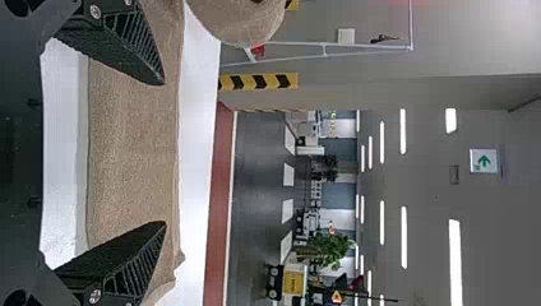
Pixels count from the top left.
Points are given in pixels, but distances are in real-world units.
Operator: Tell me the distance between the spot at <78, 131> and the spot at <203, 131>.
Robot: 0.28 metres
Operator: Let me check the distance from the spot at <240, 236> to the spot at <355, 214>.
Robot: 11.01 metres
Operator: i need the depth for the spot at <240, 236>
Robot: 3.51 metres
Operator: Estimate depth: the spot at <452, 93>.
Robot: 2.21 metres
